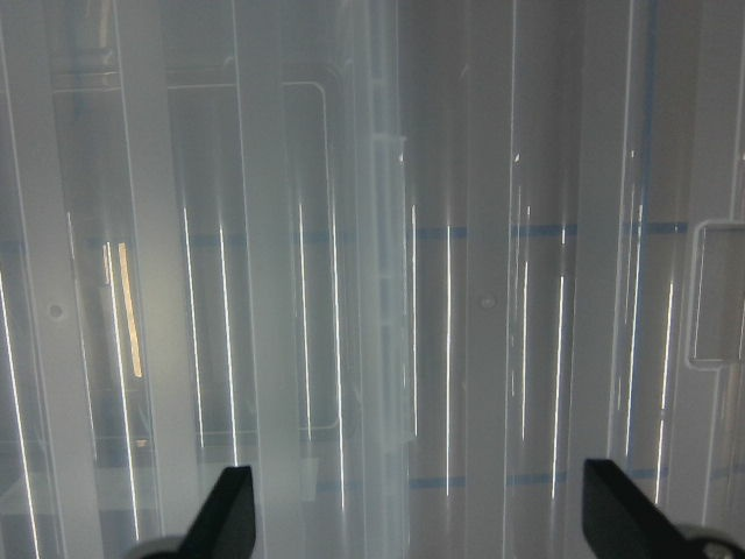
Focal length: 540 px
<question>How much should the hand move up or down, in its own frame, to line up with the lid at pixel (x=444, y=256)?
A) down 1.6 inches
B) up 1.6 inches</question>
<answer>B</answer>
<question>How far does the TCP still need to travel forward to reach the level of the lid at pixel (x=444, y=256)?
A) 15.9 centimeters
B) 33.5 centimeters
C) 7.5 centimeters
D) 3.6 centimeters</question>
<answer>B</answer>
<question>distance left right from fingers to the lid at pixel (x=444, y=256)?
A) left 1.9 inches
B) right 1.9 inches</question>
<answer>B</answer>
